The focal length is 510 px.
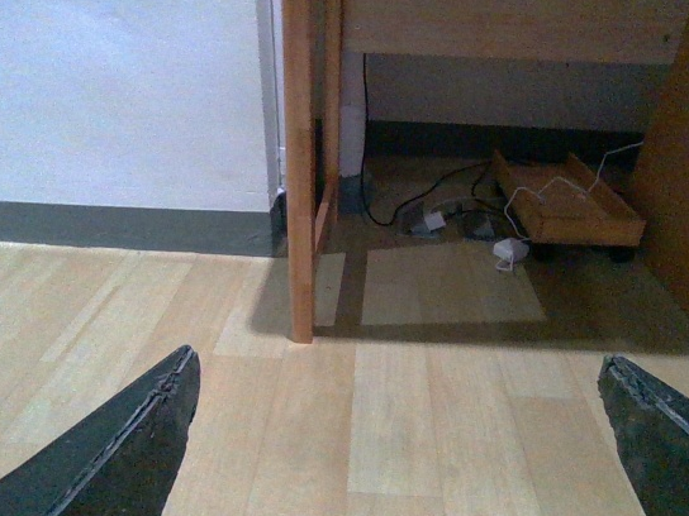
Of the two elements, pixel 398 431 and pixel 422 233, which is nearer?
pixel 398 431

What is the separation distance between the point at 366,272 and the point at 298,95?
0.485 m

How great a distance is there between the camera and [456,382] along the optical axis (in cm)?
80.1

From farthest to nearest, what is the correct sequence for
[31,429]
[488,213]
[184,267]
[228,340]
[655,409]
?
1. [488,213]
2. [184,267]
3. [228,340]
4. [31,429]
5. [655,409]

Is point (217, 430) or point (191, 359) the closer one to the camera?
point (191, 359)

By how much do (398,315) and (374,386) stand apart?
0.617 feet

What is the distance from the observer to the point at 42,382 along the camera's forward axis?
79.2cm

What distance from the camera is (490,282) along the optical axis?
3.426 feet

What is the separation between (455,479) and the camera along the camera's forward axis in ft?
2.118

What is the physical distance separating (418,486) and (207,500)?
0.265 metres

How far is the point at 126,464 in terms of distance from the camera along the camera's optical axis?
7.4 centimetres

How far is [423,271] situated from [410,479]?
0.511m

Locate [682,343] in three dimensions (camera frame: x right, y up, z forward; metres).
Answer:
(0.602, -0.153, 0.881)

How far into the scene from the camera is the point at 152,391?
3.24 inches

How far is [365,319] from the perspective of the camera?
3.075 ft

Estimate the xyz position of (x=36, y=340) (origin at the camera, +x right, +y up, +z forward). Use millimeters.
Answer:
(-536, -144, 881)

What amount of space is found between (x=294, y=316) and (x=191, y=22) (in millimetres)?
641

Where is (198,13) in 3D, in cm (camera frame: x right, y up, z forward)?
(-29.0, 48.7, 100.9)

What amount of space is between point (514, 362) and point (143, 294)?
709mm

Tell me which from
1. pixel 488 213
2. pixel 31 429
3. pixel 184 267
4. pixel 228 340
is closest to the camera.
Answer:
pixel 31 429

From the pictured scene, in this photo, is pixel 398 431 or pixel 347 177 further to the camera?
pixel 347 177

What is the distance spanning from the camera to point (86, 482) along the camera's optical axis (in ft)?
0.216

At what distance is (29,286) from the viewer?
3.348ft
